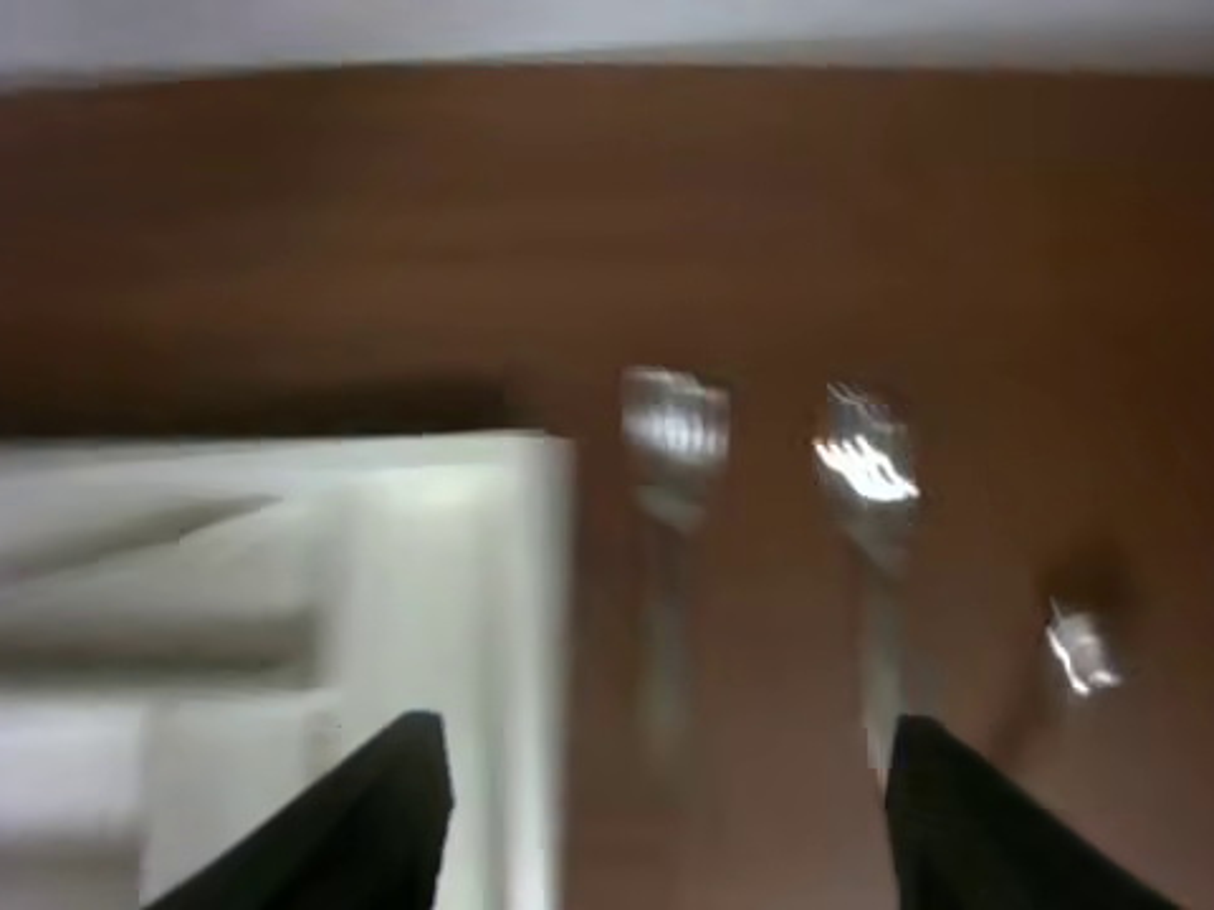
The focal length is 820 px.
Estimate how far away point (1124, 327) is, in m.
0.40
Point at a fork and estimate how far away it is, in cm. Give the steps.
Pixel: (674, 405)
Endpoints: (675, 372), (675, 749)
Size in the image = 749 - 372 = 377 px
True size: about 18.2 cm
Distance from the camera = focal length * true size / size in the image = 820 * 18.2 / 377 = 39.6 cm
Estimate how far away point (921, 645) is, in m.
0.39
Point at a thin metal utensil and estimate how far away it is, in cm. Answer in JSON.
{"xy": [863, 441], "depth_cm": 40.1}
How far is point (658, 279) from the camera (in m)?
0.42
